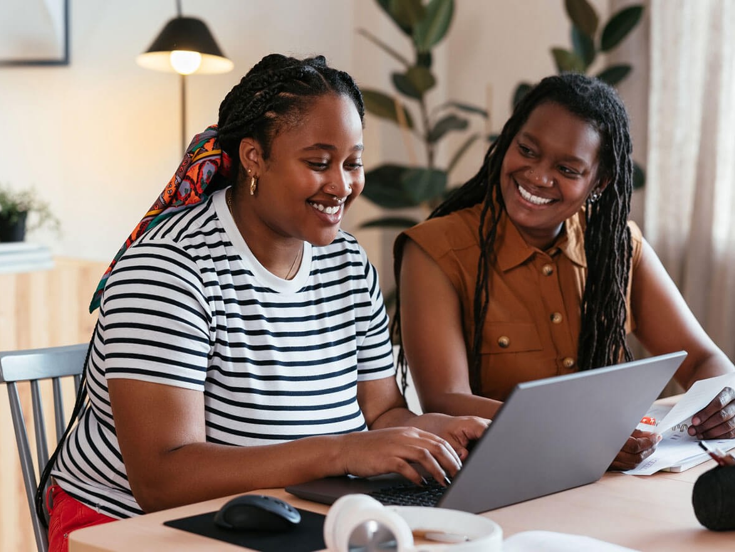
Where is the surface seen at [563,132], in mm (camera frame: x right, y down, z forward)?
(363, -265, 1789)

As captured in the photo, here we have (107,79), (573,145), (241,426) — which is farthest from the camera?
(107,79)

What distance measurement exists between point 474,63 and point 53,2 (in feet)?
6.00

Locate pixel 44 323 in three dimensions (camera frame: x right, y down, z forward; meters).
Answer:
(-0.85, 0.12, 2.50)

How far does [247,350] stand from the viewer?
1362mm

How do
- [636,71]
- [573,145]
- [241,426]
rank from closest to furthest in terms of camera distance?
[241,426], [573,145], [636,71]

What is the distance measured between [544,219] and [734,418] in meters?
0.51

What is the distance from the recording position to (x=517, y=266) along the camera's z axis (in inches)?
73.2

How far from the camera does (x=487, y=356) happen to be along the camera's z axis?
1841 millimetres

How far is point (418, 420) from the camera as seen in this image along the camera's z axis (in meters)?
1.37

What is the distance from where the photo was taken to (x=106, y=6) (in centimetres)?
298

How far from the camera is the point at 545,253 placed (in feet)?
6.16

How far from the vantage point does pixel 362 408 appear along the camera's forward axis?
1579 millimetres

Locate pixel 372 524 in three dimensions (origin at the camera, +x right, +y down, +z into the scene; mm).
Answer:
(4, 221, 852)

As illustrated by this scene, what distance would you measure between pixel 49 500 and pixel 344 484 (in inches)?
22.4

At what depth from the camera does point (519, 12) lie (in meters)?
3.87

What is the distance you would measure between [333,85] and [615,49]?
244 cm

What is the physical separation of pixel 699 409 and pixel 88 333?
1715 millimetres

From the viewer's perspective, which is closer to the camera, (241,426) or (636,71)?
(241,426)

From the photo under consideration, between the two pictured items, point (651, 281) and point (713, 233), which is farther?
point (713, 233)

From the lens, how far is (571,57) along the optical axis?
3.42m

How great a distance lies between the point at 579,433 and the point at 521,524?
0.46 ft

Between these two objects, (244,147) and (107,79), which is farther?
(107,79)
